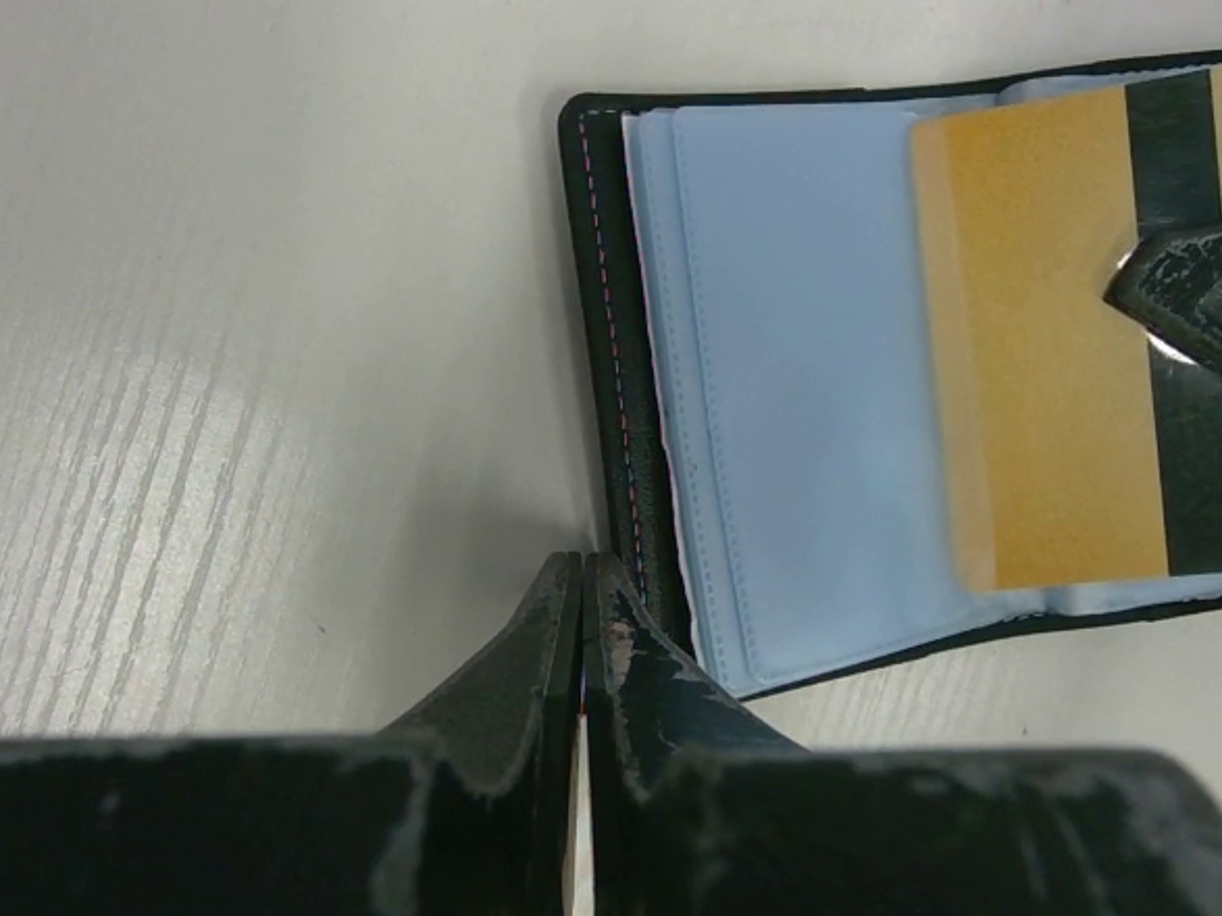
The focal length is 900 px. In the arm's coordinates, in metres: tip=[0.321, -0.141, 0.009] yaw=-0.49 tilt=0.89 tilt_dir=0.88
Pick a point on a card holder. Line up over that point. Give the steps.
Card holder: pixel (590, 130)
Spot straight below the gripper: (578, 570)
Gap right in the picture ~ 0.002 m
Gap up in the picture ~ 0.073 m
Picture right, in the arm's axes = (cos(yaw), sin(yaw)) = (cos(-0.49), sin(-0.49)) = (0.882, -0.471)
Picture up, in the arm's axes = (-sin(yaw), cos(yaw)) = (0.471, 0.882)
Move = gap right * picture right + gap up * picture up = 0.002 * (0.882, -0.471) + 0.073 * (0.471, 0.882) = (0.036, 0.063) m
Target = tip + move = (0.321, -0.141) + (0.036, 0.063) = (0.357, -0.078) m
Length of the move = sqrt(0.036**2 + 0.063**2) = 0.073 m
Lined up already (within 0.02 m)? 0.073 >= 0.02, so no
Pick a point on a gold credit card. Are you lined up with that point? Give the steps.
Gold credit card: pixel (1110, 456)
Spot straight below the gripper: (578, 570)
Gap right in the picture ~ 0.090 m
Gap up in the picture ~ 0.018 m
Picture right, in the arm's axes = (cos(yaw), sin(yaw)) = (cos(-0.49), sin(-0.49)) = (0.882, -0.471)
Picture up, in the arm's axes = (-sin(yaw), cos(yaw)) = (0.471, 0.882)
Move = gap right * picture right + gap up * picture up = 0.090 * (0.882, -0.471) + 0.018 * (0.471, 0.882) = (0.088, -0.027) m
Target = tip + move = (0.321, -0.141) + (0.088, -0.027) = (0.409, -0.168) m
Length of the move = sqrt(0.088**2 + (-0.027)**2) = 0.092 m
Lined up (within 0.02 m)? 0.092 >= 0.02, so no
